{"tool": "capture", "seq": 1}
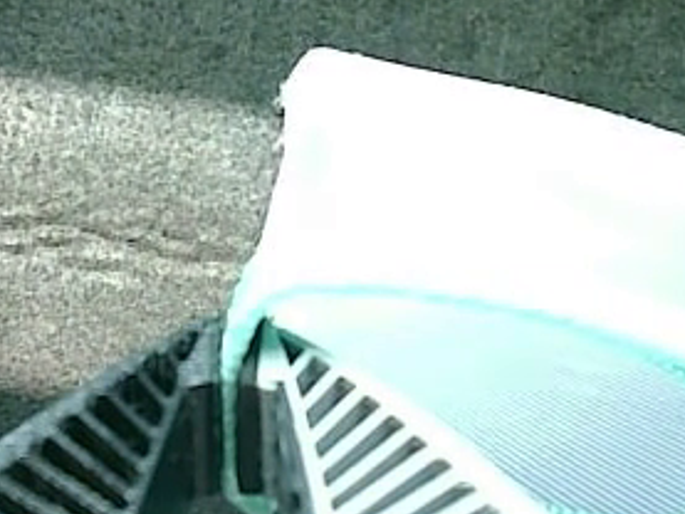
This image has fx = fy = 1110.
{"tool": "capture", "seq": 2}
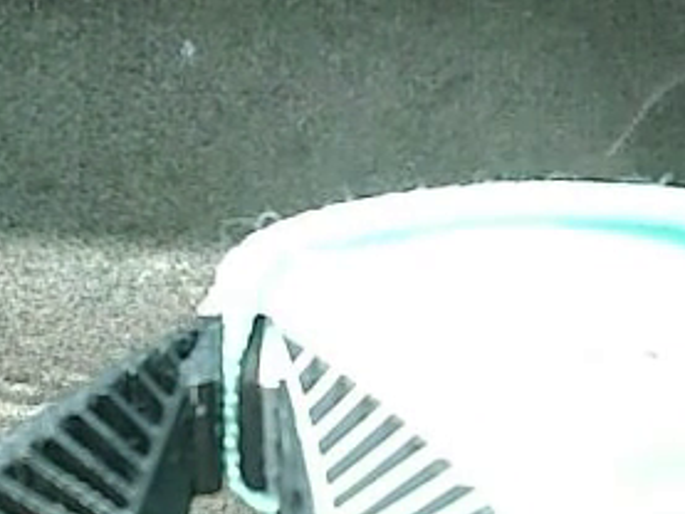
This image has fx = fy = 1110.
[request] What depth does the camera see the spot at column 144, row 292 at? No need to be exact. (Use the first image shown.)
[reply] Relative to the camera, the spot at column 144, row 292 sits at a depth of 289 mm.
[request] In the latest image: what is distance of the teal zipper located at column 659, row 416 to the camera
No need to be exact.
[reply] The depth of the teal zipper located at column 659, row 416 is 185 mm.
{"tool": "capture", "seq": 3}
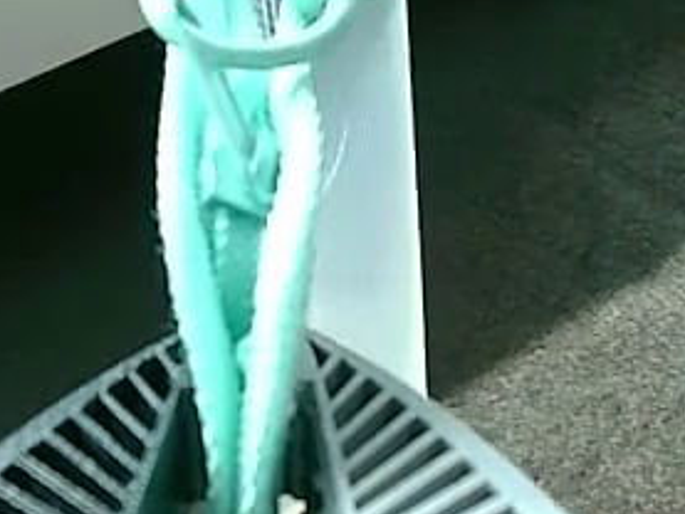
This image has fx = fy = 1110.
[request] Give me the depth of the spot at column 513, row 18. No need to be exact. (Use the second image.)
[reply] The z-distance from the camera to the spot at column 513, row 18 is 284 mm.
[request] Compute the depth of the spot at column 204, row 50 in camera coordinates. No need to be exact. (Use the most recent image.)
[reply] The estimated depth of the spot at column 204, row 50 from the camera is 127 mm.
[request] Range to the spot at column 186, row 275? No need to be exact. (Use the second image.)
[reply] The spot at column 186, row 275 appears at a camera distance of 276 mm.
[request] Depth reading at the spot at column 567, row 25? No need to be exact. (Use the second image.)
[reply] The spot at column 567, row 25 has a depth from the camera of 284 mm.
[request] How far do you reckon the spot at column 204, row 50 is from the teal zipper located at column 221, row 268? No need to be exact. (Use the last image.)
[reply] Taking depth into account, the spot at column 204, row 50 and the teal zipper located at column 221, row 268 are 25 mm apart.
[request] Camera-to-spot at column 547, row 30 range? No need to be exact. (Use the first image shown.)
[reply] As far as I can tell, the spot at column 547, row 30 is 309 mm from the camera.
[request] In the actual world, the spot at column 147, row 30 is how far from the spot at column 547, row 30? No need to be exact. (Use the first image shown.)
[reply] The Euclidean distance from the spot at column 147, row 30 to the spot at column 547, row 30 measures 111 mm.
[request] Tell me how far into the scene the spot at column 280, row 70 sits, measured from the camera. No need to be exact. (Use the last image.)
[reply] The depth of the spot at column 280, row 70 is 133 mm.
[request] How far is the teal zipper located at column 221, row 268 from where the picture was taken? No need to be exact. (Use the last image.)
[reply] The teal zipper located at column 221, row 268 appears at a camera distance of 130 mm.
